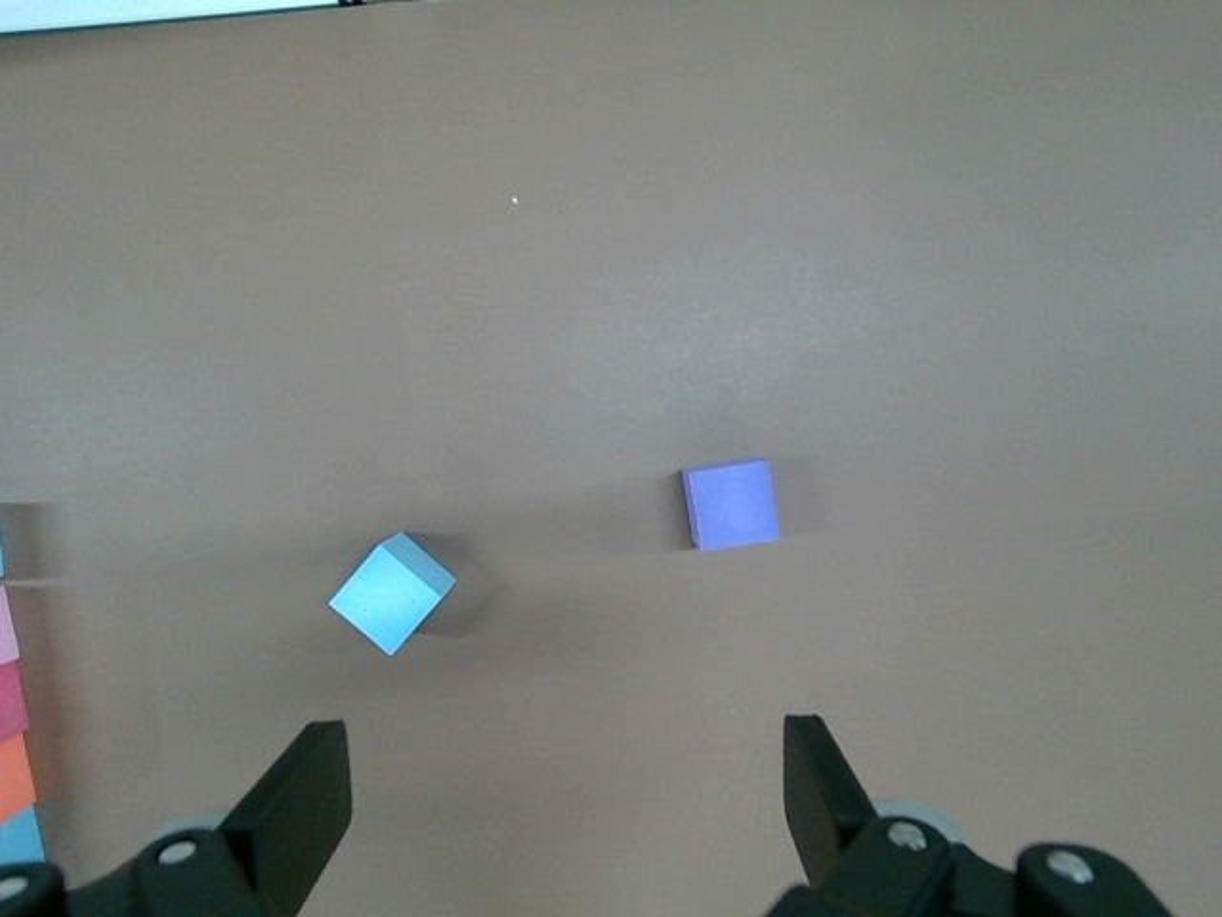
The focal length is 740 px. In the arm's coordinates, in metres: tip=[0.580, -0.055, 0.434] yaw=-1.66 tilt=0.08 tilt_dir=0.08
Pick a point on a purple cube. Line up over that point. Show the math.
Purple cube: pixel (732, 505)
Spot straight below the gripper: (604, 513)
Error right in the image: about 0.094 m
Error up in the image: about 0.012 m
Image right, in the arm's axes = (cos(yaw), sin(yaw)) = (cos(-1.66), sin(-1.66)) = (-0.089, -0.996)
Image up, in the arm's axes = (-sin(yaw), cos(yaw)) = (0.996, -0.089)
Move = error right * image right + error up * image up = 0.094 * (-0.089, -0.996) + 0.012 * (0.996, -0.089) = (0.004, -0.095) m
New position = tip + move = (0.580, -0.055) + (0.004, -0.095) = (0.584, -0.150) m
Distance to move = sqrt(0.004^2 + (-0.095)^2) = 0.095 m
Lined up already (within 0.02 m)? 0.095 >= 0.02, so no
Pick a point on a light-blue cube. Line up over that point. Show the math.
Light-blue cube: pixel (401, 583)
Spot straight below the gripper: (604, 513)
Error right in the image: about -0.149 m
Error up in the image: about -0.042 m
Image right, in the arm's axes = (cos(yaw), sin(yaw)) = (cos(-1.66), sin(-1.66)) = (-0.089, -0.996)
Image up, in the arm's axes = (-sin(yaw), cos(yaw)) = (0.996, -0.089)
Move = error right * image right + error up * image up = -0.149 * (-0.089, -0.996) + (-0.042) * (0.996, -0.089) = (-0.029, 0.152) m
New position = tip + move = (0.580, -0.055) + (-0.029, 0.152) = (0.551, 0.097) m
Distance to move = sqrt((-0.029)^2 + 0.152^2) = 0.155 m
Lined up already (within 0.02 m)? 0.155 >= 0.02, so no
